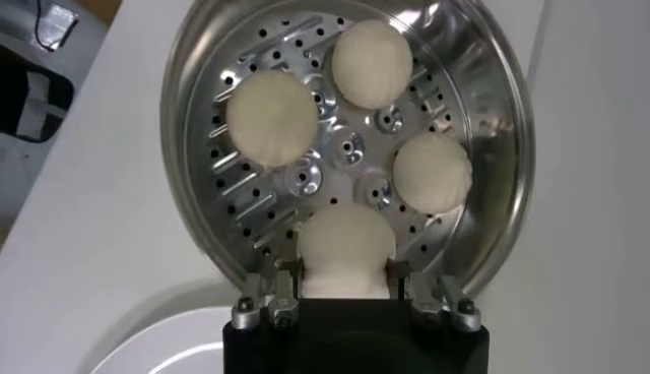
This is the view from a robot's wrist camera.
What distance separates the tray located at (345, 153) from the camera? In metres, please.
In this image, the depth of the tray located at (345, 153) is roughly 0.31 metres.
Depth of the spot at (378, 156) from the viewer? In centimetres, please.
The spot at (378, 156) has a depth from the camera of 32 centimetres.
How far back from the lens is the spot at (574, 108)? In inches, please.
Looking through the camera, the spot at (574, 108) is about 23 inches away.
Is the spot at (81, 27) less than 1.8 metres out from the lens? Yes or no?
Yes.
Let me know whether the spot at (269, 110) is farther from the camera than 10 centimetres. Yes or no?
Yes.
